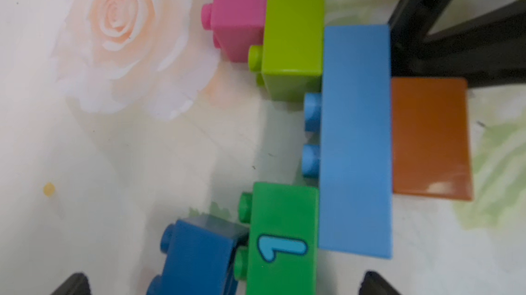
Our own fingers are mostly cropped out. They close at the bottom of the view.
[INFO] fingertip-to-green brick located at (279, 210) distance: 28 mm
